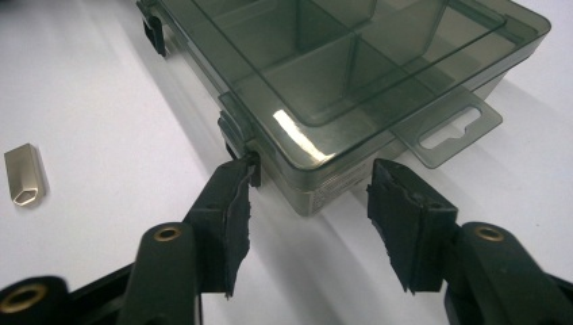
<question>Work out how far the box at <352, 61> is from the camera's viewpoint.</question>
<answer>12.6 cm.</answer>
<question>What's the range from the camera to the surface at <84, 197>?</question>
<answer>14.0 cm.</answer>
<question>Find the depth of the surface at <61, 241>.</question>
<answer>12.8 cm.</answer>
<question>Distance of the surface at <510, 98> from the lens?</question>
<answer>16.6 cm.</answer>
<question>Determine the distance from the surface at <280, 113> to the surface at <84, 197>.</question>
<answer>10.6 cm.</answer>
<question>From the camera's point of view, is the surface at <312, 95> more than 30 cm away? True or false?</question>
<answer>False.</answer>
